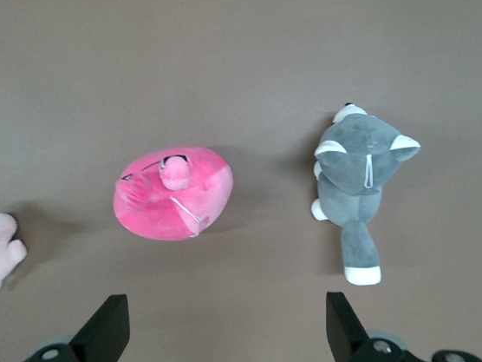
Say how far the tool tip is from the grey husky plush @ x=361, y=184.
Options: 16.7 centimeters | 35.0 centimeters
35.0 centimeters
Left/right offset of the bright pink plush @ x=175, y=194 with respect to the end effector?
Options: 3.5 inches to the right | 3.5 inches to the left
3.5 inches to the left
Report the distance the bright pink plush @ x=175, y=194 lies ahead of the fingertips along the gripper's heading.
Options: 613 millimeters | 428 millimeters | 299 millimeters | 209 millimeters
299 millimeters
